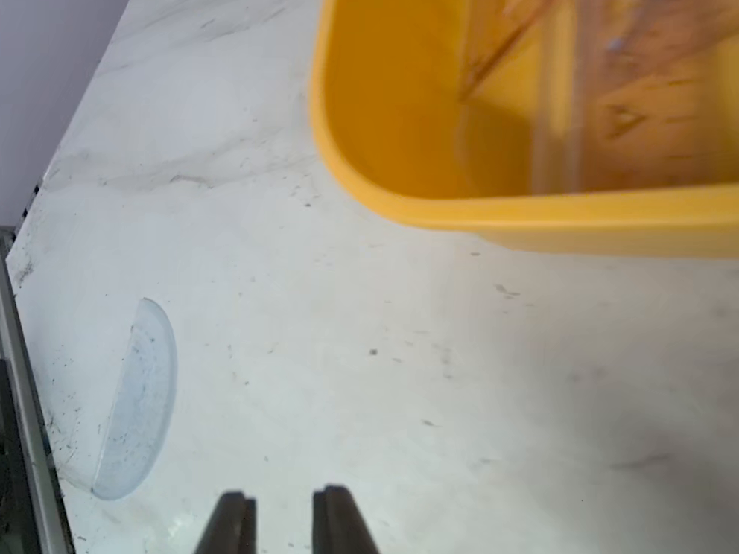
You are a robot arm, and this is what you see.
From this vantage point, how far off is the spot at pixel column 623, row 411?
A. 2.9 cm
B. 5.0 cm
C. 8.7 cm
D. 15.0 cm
D.

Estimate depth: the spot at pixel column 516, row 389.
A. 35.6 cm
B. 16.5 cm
B.

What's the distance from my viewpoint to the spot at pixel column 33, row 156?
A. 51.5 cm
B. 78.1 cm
A.

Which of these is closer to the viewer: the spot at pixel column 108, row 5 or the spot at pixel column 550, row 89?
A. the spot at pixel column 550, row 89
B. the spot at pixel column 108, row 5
A.

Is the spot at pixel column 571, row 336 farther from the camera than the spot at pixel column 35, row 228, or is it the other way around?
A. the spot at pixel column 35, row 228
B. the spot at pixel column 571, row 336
A.

